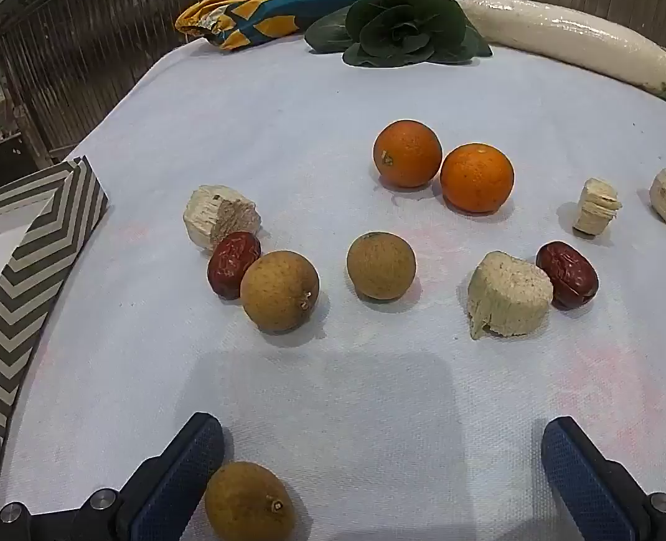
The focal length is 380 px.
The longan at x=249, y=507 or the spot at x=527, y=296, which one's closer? the longan at x=249, y=507
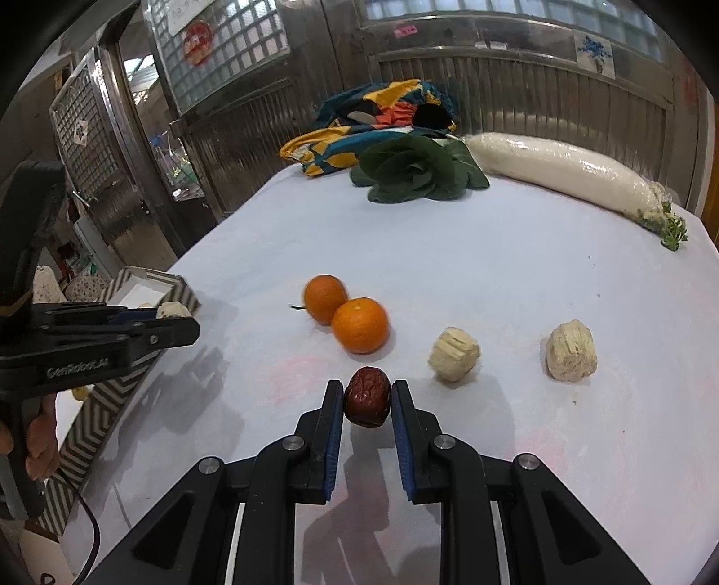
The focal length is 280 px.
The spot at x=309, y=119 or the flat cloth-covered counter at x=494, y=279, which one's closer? the flat cloth-covered counter at x=494, y=279
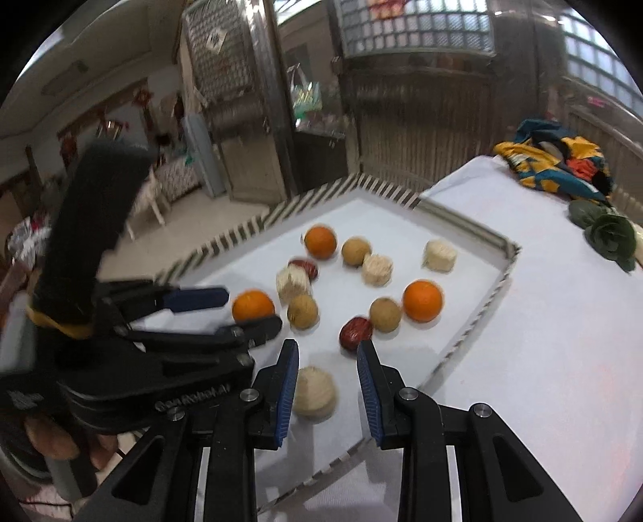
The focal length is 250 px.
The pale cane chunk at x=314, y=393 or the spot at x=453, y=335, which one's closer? the pale cane chunk at x=314, y=393
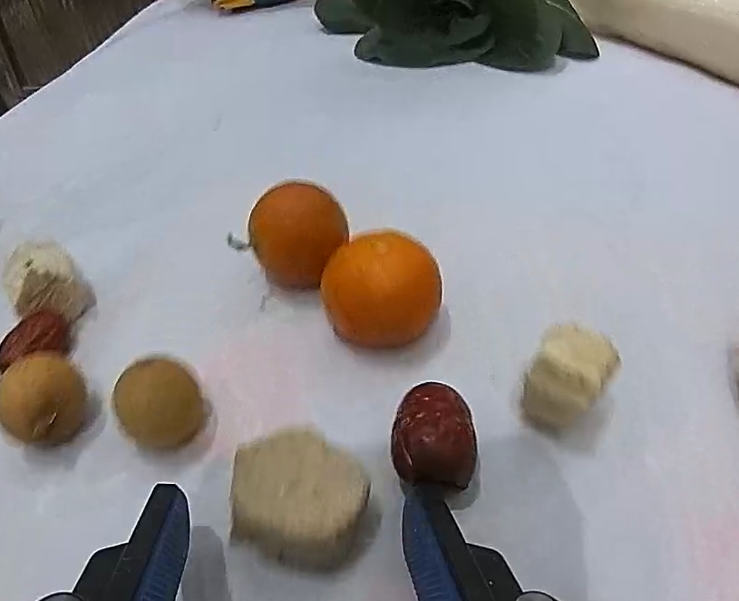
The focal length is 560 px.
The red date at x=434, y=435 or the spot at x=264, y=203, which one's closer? the red date at x=434, y=435
